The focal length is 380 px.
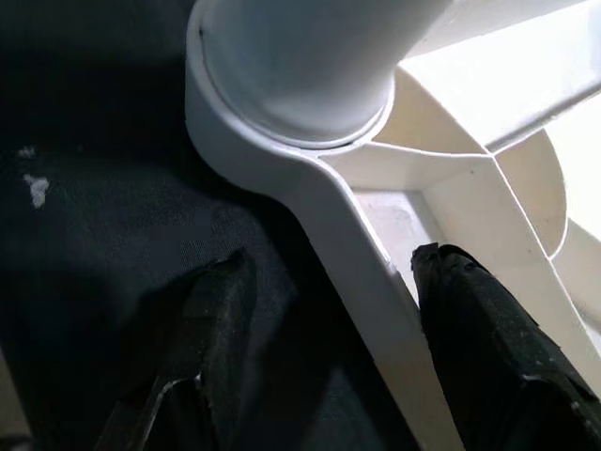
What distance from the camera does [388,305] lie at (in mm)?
97

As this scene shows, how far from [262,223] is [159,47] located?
0.064m

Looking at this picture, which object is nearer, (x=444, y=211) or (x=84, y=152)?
(x=84, y=152)

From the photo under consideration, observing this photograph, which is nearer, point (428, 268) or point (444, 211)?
point (428, 268)

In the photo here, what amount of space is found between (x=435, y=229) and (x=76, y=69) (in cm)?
14.1

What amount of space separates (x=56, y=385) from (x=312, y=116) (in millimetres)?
83

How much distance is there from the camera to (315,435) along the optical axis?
112mm

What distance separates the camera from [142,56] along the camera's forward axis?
117 millimetres

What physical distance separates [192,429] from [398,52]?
80 millimetres

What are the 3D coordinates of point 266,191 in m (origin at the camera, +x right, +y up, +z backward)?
(-0.010, 0.008, -0.113)

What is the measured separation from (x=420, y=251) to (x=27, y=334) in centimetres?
9.4

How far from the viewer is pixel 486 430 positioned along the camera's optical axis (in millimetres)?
66

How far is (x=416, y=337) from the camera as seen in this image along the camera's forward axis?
0.095 m

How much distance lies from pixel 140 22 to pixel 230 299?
0.095m

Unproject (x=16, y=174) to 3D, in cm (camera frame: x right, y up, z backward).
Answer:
(-6.8, 1.0, -9.3)

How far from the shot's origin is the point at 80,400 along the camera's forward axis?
86mm

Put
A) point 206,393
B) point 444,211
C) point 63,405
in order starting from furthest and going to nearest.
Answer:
point 444,211 > point 63,405 > point 206,393

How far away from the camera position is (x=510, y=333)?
0.065 m

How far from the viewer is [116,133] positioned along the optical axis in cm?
10.7

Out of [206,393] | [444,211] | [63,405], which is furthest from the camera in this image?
[444,211]

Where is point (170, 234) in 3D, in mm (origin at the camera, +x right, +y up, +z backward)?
(-36, -5, -106)

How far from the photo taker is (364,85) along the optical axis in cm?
8.7

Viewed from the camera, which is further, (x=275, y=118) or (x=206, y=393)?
(x=275, y=118)
